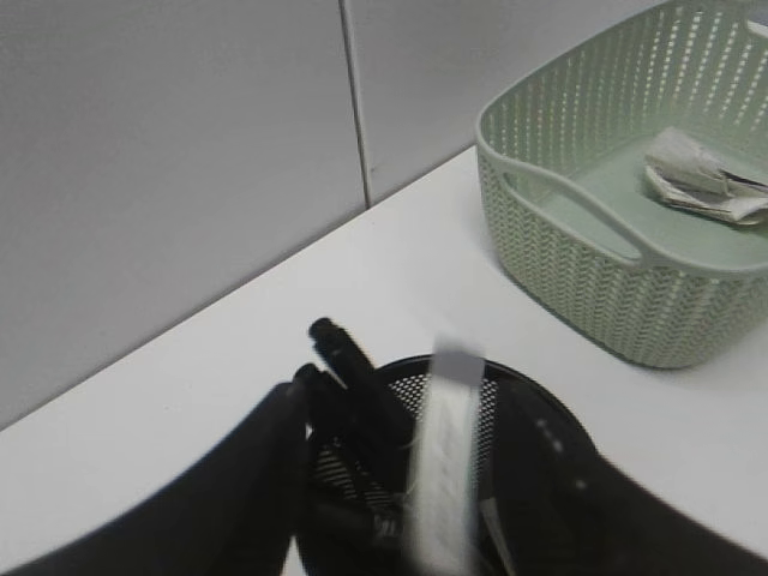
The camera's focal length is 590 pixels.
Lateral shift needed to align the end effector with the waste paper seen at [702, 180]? 175 mm right
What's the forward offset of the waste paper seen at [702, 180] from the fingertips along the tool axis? 232 mm
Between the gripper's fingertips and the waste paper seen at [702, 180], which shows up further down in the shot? the gripper's fingertips
